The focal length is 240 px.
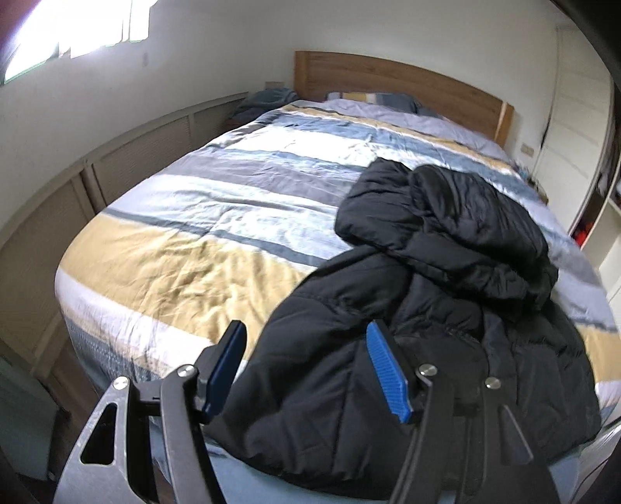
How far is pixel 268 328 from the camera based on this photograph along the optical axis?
0.746ft

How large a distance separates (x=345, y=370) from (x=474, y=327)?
0.172 m

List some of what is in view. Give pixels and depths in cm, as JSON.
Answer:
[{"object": "big black puffy jacket", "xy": [427, 302], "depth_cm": 24.8}]

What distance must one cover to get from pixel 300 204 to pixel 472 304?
0.370 metres

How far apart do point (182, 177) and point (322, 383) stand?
600 mm

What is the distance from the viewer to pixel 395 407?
67 mm

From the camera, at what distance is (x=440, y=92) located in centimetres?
129.5

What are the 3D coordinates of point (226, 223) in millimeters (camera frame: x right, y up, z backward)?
(-153, 69, -424)

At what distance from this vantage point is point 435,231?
0.314 meters

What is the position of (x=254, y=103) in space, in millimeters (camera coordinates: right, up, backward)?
(-411, 1222, -1523)

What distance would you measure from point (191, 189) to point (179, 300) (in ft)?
1.030

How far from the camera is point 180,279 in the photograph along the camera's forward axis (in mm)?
329

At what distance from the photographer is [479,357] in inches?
7.62

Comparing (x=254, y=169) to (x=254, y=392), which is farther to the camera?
(x=254, y=169)

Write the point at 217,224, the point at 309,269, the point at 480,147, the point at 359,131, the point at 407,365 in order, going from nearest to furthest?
the point at 407,365 → the point at 309,269 → the point at 217,224 → the point at 359,131 → the point at 480,147

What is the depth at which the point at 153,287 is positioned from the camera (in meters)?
0.310

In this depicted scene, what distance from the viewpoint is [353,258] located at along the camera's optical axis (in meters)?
0.313

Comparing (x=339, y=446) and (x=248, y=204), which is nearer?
(x=339, y=446)
